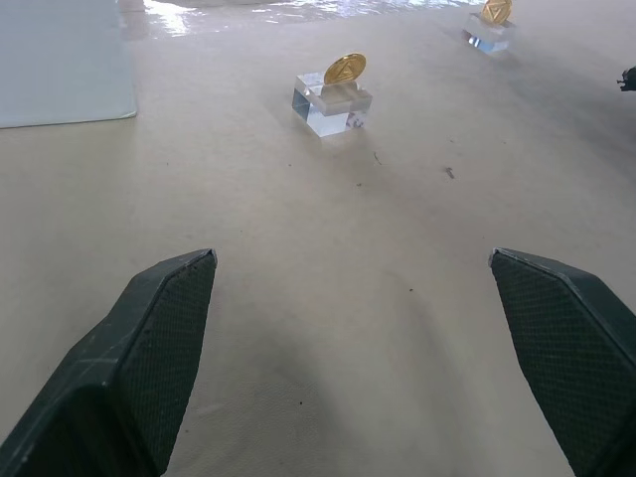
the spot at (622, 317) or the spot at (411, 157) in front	The spot at (622, 317).
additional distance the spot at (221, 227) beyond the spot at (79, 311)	32 mm.
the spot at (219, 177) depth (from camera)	163 mm.
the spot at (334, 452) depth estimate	107 mm.
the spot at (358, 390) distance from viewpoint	119 mm.
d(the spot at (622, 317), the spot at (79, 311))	132 mm.
